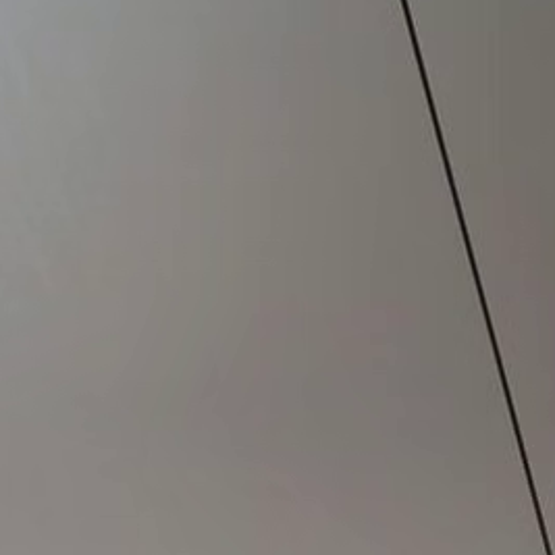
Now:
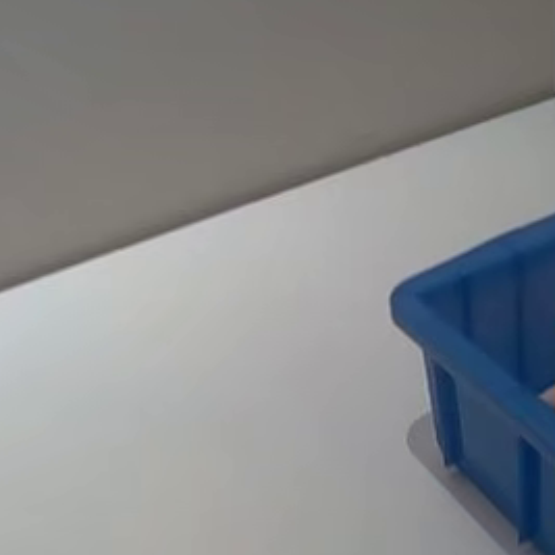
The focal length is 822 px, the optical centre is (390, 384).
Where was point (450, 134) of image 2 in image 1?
out of view
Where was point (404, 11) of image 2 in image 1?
[392, 553]
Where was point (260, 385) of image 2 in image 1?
out of view
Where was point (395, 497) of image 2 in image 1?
out of view
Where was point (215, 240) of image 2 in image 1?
out of view
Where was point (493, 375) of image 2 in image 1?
out of view
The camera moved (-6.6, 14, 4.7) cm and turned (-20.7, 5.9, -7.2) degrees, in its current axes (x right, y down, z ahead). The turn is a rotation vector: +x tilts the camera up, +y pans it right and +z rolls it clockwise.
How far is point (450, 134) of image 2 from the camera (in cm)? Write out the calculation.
Match in image 1: out of view, so can't triangulate
Depth by eye ~ 56.9 cm
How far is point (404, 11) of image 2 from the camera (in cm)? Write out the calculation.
Match in image 1: (392, 553)
Lens distortion: small
Without the rotation = (392, 553) rotated by (20.7, -5.9, 7.2) degrees = (304, 247)
Parallax in y = 247 - 11 = 236 px
Pixels from centre = 247 - 384 = -137 px
Depth = (focal length * move down - pixels from centre * move ahead) / parallax = (822 * 14 - (-137) * 4.7) / 236 = (11508 - (-643.9)) / 236 = 12151.9 / 236 = 51.5 cm
